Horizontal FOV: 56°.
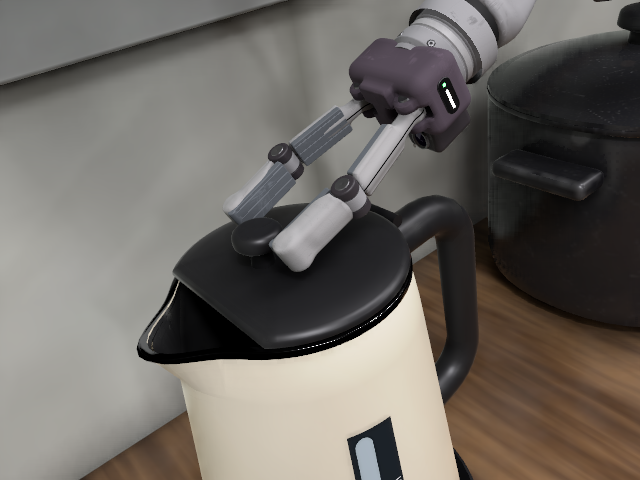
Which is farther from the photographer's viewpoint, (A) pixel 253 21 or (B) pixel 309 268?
(A) pixel 253 21

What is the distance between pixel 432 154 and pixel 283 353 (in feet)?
1.37

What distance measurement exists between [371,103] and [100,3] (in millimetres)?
178

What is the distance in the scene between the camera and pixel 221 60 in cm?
43.4

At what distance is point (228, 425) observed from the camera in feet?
0.89

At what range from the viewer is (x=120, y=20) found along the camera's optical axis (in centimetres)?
36.1

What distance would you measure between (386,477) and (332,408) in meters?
0.05

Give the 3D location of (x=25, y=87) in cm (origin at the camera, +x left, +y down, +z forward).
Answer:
(17.5, -9.1, 35.9)

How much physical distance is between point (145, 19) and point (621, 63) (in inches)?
13.96

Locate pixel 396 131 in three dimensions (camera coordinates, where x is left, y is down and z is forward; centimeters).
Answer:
(-3.4, -4.8, 26.8)

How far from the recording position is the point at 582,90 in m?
0.46

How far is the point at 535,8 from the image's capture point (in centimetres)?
64.7

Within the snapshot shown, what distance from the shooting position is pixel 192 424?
0.30 metres

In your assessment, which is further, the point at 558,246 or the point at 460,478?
the point at 558,246

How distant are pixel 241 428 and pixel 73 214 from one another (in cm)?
21.1

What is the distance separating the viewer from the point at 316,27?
0.48 m

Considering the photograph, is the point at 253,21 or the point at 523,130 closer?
the point at 253,21

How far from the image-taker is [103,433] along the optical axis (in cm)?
47.5

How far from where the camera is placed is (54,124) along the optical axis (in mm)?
376

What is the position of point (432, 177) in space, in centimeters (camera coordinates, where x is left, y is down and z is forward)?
(-11.7, -6.5, 63.1)

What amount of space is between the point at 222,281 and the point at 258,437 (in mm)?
72

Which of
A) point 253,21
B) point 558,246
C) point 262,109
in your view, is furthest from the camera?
point 558,246

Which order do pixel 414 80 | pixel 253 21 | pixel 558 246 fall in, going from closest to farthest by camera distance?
pixel 414 80 → pixel 253 21 → pixel 558 246
